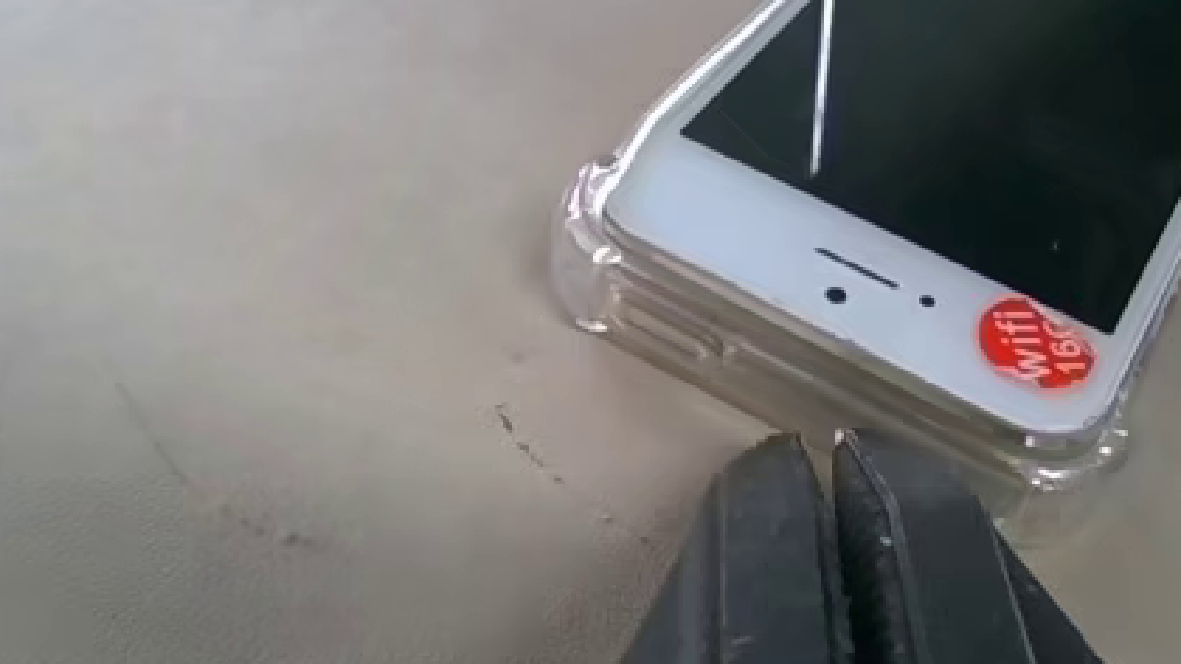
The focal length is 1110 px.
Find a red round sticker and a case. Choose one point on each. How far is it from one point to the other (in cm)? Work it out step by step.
Red round sticker: pixel (1038, 350), depth: about 10.6 cm
Case: pixel (712, 336), depth: about 10.9 cm
Difference in the image plane: about 3.1 cm
Depth difference = 10.9 - 10.6 = 0.3 cm
Total distance = sqrt(difference in the image plane^2 + depth difference^2) = sqrt(3.1^2 + 0.3^2) = 3.1 cm
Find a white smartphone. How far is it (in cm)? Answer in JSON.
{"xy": [951, 158], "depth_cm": 12.1}
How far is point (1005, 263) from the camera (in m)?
0.113
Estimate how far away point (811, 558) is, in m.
0.076
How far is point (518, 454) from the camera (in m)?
0.110
